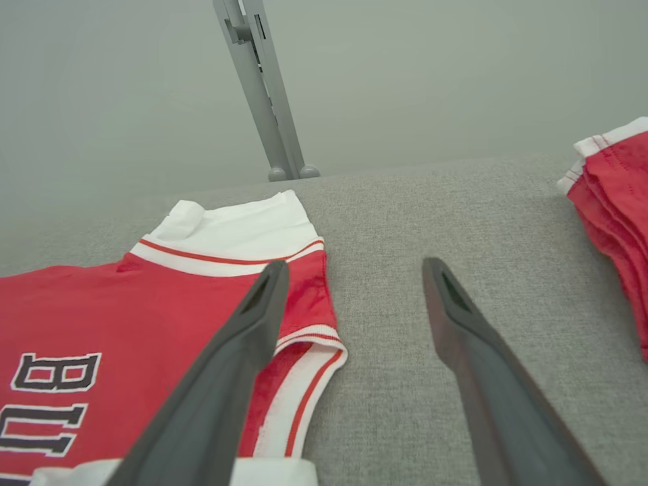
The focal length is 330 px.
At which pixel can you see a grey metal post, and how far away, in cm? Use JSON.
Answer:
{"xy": [260, 88], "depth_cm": 59.6}

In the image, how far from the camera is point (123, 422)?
17.2 cm

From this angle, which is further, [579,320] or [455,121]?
[455,121]

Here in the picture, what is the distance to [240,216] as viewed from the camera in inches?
12.00

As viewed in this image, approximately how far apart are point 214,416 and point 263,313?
0.028m

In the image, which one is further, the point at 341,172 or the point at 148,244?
the point at 341,172

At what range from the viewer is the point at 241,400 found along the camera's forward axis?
7.3cm

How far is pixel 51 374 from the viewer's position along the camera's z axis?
0.673 feet

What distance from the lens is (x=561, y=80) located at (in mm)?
499

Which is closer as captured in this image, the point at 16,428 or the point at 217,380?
the point at 217,380

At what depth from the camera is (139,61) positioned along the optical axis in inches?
23.40

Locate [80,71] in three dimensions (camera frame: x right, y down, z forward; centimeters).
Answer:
(-44.9, -31.6, 61.9)

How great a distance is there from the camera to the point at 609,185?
7.11 inches

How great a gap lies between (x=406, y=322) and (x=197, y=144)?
63.4 cm

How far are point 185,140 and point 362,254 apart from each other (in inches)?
22.94

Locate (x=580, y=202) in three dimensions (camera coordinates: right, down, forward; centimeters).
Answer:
(16.8, -2.6, 20.7)

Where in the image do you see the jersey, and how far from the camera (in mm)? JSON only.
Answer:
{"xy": [79, 310], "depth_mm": 245}

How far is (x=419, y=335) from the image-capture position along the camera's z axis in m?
0.177

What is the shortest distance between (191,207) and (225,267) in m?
0.092
